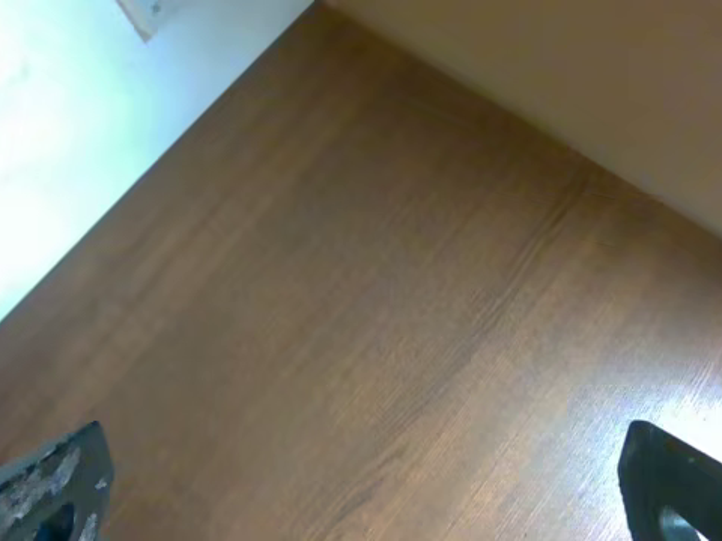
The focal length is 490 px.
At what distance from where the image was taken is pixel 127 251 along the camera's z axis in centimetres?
54.8

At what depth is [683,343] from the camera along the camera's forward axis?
477 mm

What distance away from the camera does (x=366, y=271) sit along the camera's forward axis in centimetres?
52.2

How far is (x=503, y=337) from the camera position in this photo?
0.49 m

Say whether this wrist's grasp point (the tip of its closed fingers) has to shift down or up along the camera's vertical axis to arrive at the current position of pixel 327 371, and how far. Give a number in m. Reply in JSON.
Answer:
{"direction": "down", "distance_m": 0.067}

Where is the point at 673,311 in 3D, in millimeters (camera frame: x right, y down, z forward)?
(318, 42, 487)

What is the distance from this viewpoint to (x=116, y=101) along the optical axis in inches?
19.18

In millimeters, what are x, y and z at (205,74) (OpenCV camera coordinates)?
(-180, -227, 565)

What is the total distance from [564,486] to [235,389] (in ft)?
1.08

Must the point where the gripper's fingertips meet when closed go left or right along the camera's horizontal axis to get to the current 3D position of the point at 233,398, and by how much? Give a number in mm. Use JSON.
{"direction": "left", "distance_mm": 129}

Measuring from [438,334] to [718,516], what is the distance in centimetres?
43.4

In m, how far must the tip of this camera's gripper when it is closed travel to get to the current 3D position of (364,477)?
0.40

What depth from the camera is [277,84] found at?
0.60 metres

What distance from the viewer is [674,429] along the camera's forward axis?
0.45m

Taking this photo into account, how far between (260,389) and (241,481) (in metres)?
0.09

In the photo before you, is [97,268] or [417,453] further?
[97,268]

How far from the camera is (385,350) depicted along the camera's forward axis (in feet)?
1.62

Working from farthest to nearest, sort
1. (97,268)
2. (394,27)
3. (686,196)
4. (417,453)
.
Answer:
(394,27)
(97,268)
(686,196)
(417,453)

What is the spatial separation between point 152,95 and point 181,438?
1.170 feet

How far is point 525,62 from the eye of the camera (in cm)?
50.0

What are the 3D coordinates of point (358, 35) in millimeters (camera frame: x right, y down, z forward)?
(-3, -301, 620)

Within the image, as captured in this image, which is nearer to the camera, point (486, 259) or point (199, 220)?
point (486, 259)

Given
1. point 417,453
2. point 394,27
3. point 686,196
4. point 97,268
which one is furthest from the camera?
point 394,27

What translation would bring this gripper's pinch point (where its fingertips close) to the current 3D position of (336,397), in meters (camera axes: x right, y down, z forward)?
(-0.026, 0.091, 0.389)

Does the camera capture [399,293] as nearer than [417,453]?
No

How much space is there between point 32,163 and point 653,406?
24.74 inches

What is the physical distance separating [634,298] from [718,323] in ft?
0.28
